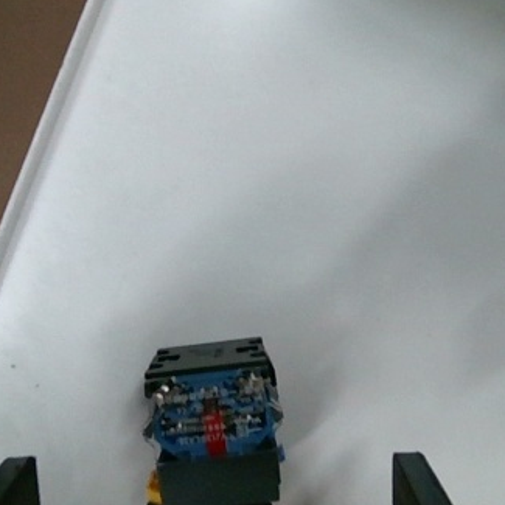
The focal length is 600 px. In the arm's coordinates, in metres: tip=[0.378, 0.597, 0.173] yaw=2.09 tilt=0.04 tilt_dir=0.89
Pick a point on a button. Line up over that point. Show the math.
Button: at (213, 463)
Going straight down, the gripper lands at: (215, 463)
Offset right in the image ≈ -0.001 m
Offset up in the image ≈ 0.000 m
Image right, in the arm's axes = (cos(yaw), sin(yaw)) = (cos(2.09), sin(2.09)) = (-0.496, 0.868)
Image up, in the arm's axes = (-sin(yaw), cos(yaw)) = (-0.868, -0.496)
Move = offset right × image right + offset up × image up = -0.001 × (-0.496, 0.868) + 0.000 × (-0.868, -0.496) = (0.000, -0.001) m
New position = tip + move = (0.378, 0.597) + (0.000, -0.001) = (0.378, 0.596) m
Length of the move = √(0.000² + (-0.001)²) = 0.001 m
Lined up already (within 0.02 m)? 0.001 < 0.02, so yes
